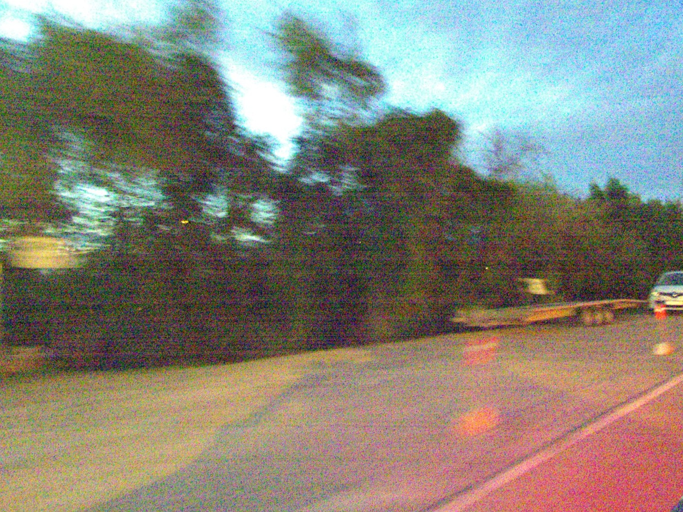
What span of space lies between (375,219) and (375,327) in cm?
287

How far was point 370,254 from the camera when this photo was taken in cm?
1348

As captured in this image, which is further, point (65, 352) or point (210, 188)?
point (210, 188)

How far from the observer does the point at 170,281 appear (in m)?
11.1

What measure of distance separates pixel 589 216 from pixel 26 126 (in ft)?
64.3

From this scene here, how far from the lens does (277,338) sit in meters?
12.3

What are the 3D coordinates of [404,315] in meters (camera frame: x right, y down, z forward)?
(1.69, 1.53, 13.06)

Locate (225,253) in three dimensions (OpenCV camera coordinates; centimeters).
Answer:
(-303, -7, 1231)

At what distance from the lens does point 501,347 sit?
9776 millimetres

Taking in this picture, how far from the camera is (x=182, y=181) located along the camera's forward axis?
34.1ft

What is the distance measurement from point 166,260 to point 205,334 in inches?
83.7

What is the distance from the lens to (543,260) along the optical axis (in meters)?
19.8

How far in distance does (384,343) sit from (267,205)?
173 inches

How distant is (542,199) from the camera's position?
54.4 feet

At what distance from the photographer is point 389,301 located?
1316cm

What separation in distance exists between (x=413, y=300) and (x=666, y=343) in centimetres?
553

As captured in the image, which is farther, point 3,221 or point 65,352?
point 65,352

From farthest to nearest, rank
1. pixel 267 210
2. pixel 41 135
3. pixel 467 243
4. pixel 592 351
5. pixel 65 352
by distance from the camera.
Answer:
pixel 467 243 → pixel 267 210 → pixel 65 352 → pixel 592 351 → pixel 41 135

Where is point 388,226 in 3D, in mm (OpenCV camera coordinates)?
(1261, -776, 13239)

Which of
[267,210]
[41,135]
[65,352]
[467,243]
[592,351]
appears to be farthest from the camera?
[467,243]

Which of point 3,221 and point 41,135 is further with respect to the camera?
point 3,221

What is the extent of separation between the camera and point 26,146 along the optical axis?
6.64 meters

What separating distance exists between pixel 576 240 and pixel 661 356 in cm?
1166
